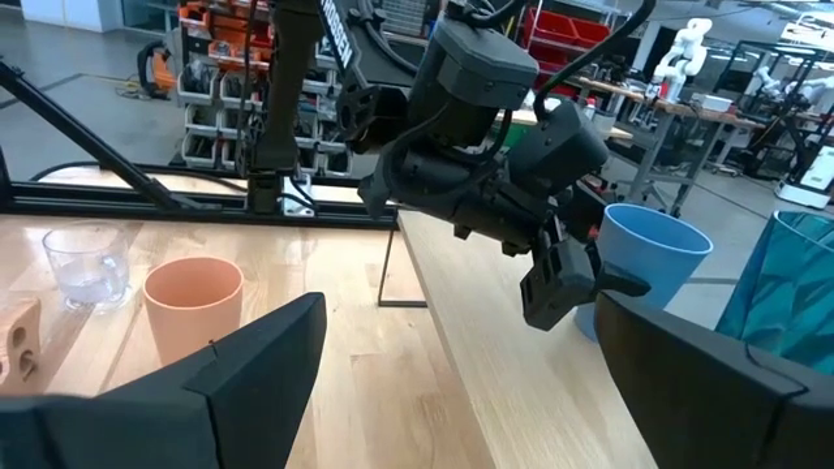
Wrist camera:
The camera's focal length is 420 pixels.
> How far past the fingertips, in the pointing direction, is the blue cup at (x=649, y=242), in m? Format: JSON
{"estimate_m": 0.187}
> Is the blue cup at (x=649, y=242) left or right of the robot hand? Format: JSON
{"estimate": "right"}
